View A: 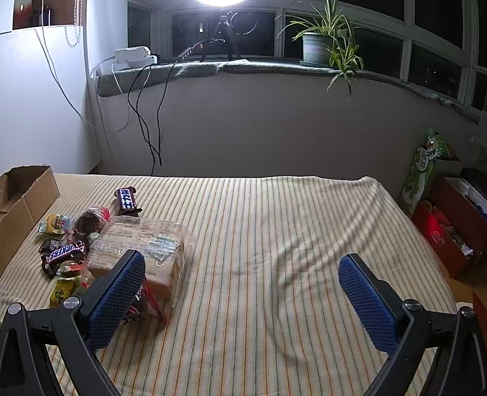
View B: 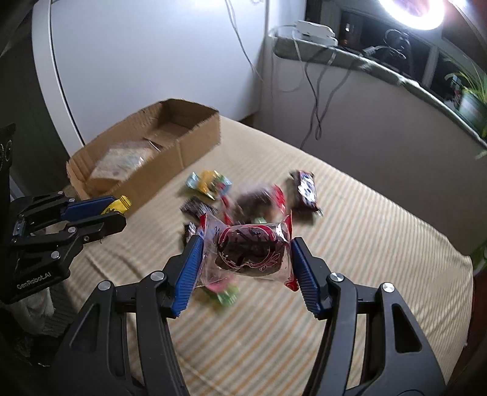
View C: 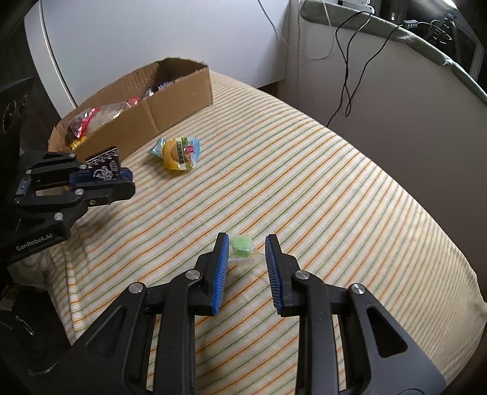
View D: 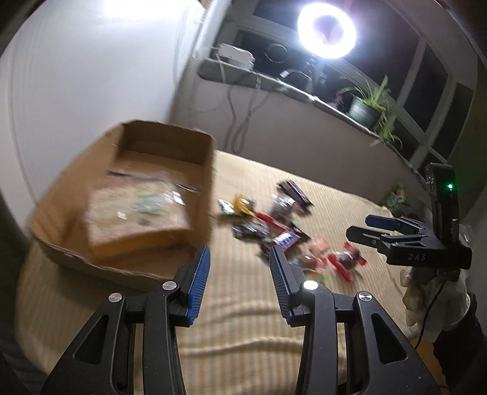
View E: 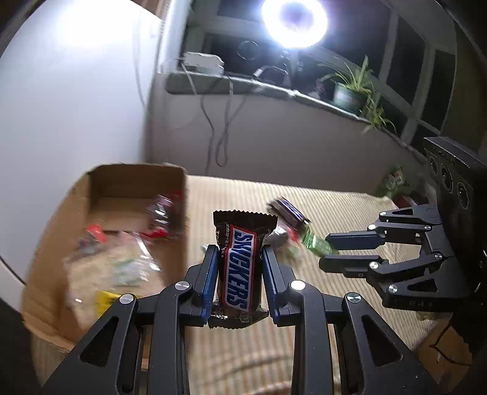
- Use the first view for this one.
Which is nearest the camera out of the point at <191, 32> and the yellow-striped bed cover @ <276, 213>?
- the yellow-striped bed cover @ <276, 213>
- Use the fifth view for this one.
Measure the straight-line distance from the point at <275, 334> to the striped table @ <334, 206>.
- Best guess: 308mm.
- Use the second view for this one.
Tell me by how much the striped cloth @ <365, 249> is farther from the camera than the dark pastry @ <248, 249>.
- Around 99mm, I think.
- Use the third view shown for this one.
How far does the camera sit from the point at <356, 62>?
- The depth is 331mm.
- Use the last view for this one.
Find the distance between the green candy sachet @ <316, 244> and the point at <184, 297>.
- Just about 115mm.
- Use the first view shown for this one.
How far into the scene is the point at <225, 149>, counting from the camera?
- The camera is 711mm from the point at <225, 149>.
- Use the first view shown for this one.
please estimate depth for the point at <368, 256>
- Somewhere near 264mm.
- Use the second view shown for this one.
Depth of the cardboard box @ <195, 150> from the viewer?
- Depth: 284mm.
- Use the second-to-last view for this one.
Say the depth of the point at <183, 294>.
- 74mm or so.
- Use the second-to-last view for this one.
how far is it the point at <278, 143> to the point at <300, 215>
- approx 451mm
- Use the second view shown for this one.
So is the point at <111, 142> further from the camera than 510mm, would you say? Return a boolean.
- False
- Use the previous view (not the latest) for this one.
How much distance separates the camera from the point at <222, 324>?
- That's 149mm.
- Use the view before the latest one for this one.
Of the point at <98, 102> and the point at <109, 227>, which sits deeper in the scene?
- The point at <98, 102> is the farther one.
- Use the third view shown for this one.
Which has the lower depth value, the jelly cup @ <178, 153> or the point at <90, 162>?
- The nearer one is the point at <90, 162>.
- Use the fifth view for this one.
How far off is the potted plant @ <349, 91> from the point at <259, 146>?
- Estimated: 469mm.
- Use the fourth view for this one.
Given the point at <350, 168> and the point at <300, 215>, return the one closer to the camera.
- The nearer one is the point at <300, 215>.
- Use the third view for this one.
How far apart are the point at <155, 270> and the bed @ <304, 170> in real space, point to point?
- It comes to 168mm.
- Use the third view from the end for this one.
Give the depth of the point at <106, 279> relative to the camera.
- About 123mm from the camera.
